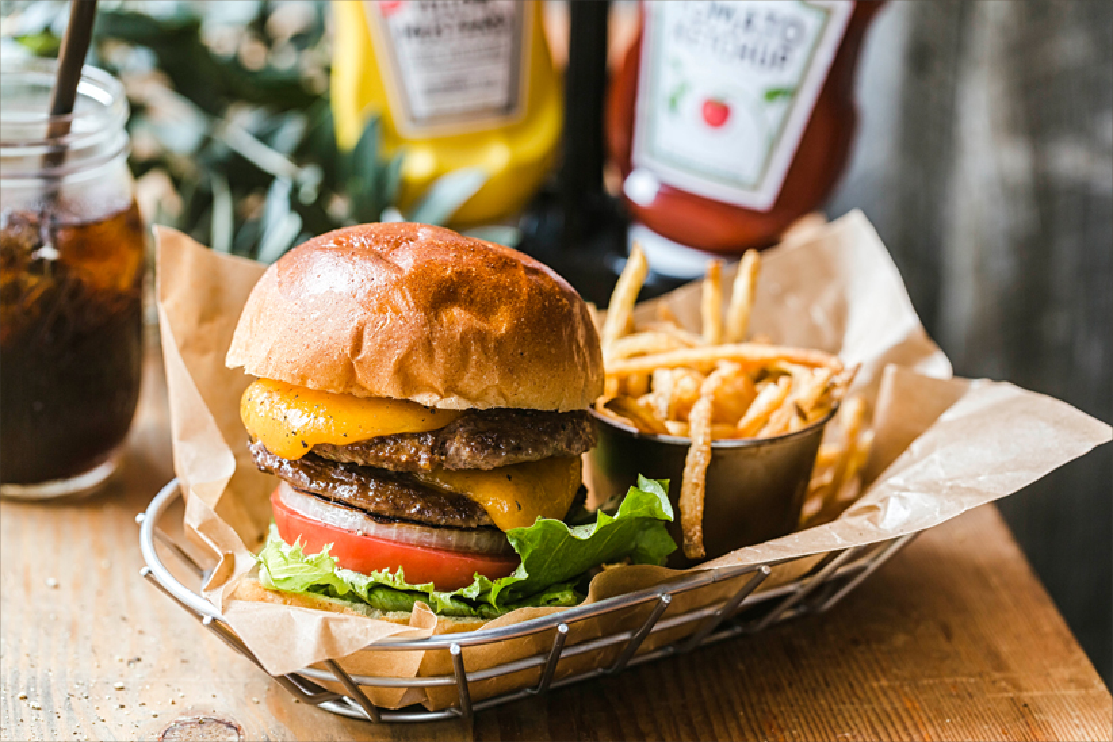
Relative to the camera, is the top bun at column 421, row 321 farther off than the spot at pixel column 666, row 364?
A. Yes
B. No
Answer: B
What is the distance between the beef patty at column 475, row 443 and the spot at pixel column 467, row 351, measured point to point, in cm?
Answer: 2.6 cm
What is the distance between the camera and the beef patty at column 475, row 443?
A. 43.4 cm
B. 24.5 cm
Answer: A
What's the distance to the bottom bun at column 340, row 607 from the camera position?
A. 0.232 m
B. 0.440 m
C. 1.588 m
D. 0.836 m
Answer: B
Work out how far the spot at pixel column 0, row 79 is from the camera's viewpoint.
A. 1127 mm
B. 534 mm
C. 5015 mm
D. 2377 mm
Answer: B
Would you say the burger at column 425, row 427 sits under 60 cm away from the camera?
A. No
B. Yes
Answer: B
